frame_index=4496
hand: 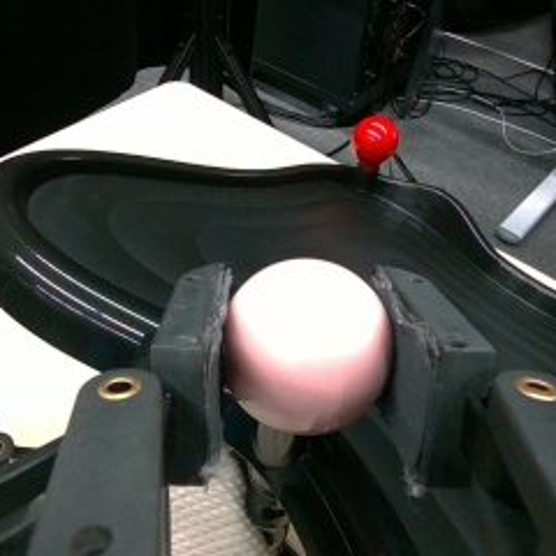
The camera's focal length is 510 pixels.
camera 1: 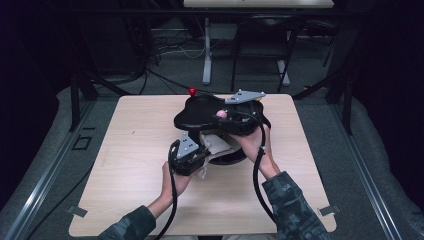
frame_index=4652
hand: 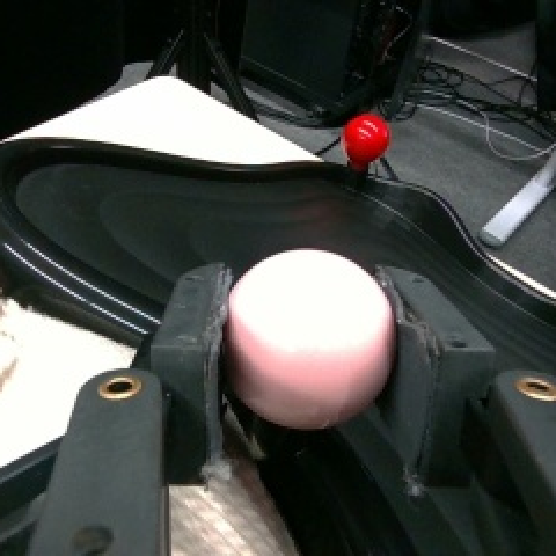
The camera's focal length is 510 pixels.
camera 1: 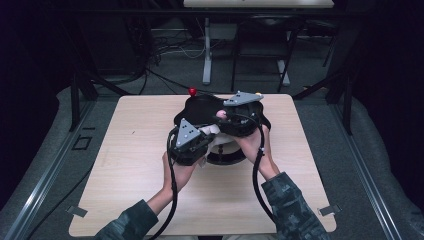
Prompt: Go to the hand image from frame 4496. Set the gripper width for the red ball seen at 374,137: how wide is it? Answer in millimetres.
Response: 32 mm

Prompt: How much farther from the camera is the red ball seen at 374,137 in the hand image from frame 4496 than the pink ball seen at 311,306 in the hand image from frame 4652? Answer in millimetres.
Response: 242 mm

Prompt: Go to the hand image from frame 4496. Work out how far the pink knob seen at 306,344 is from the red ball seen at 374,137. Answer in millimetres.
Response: 271 mm

